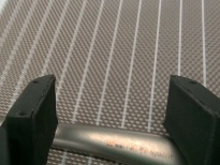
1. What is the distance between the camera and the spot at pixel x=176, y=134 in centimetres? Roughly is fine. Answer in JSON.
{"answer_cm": 9}
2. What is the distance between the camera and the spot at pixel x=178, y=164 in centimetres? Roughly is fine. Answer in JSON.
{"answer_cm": 9}
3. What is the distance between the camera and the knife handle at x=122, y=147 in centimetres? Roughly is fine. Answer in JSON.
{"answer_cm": 9}
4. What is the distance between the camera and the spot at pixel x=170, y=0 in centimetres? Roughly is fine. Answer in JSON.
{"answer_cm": 16}
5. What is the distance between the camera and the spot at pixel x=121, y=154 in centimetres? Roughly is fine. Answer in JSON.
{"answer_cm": 9}
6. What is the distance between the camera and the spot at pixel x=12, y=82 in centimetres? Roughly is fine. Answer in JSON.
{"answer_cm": 14}
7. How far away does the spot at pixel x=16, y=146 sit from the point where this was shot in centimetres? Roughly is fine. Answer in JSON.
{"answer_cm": 7}
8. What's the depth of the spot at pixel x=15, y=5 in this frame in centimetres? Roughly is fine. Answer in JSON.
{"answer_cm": 17}
